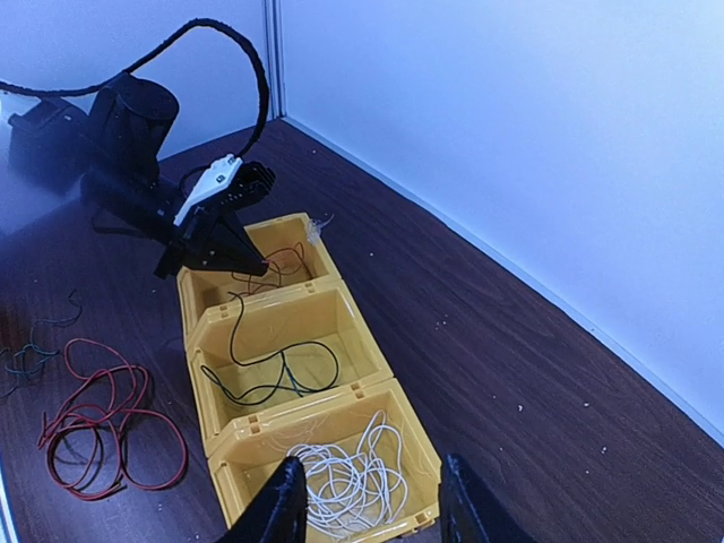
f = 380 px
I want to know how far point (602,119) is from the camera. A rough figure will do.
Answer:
14 inches.
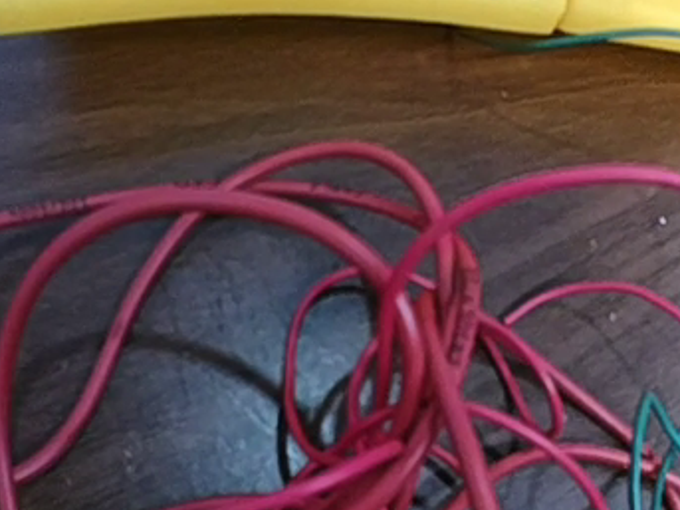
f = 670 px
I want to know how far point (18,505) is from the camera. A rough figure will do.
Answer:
4 inches.
